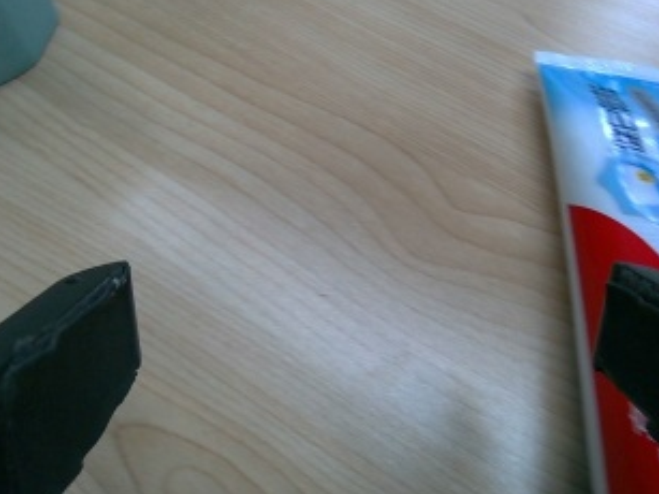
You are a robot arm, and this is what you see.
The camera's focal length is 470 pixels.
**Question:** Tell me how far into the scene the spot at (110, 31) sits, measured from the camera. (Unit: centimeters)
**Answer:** 20.7 cm

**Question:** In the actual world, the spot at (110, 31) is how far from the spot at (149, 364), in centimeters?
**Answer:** 15.4 cm

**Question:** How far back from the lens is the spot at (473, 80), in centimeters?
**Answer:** 19.5 cm

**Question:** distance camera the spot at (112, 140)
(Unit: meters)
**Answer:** 0.179 m

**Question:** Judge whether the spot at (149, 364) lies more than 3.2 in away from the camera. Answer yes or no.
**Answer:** Yes

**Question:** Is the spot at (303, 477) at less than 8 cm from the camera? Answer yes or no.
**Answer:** No

